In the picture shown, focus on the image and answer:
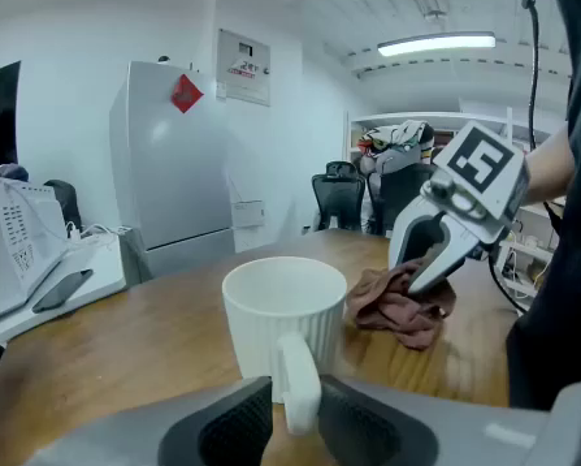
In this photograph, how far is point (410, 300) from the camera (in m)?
0.194

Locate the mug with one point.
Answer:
(284, 310)

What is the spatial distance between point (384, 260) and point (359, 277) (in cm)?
13.7

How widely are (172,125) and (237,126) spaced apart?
2.164ft

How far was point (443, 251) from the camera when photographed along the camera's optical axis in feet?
0.603

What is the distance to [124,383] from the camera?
4.81 inches

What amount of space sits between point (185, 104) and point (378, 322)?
110.1 cm

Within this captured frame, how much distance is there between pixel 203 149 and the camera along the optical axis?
36.05 inches

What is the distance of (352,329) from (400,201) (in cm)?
98.3

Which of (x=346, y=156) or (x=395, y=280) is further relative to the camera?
(x=346, y=156)

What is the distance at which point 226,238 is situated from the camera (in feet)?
3.573

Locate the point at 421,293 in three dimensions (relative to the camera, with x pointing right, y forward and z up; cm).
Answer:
(15.2, 19.5, -6.4)

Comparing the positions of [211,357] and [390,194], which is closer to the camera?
[211,357]

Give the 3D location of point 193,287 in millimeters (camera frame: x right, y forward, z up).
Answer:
(-177, 323, -93)

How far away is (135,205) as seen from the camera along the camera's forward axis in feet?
2.359

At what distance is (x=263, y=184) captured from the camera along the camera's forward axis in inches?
63.32

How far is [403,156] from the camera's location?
813 mm
